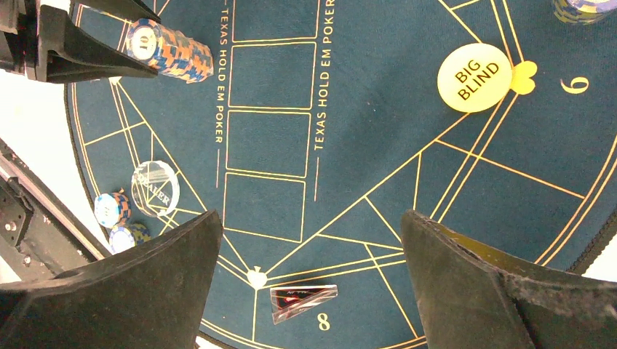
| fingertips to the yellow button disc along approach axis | 12.7 centimeters |
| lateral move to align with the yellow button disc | right 12.3 centimeters |
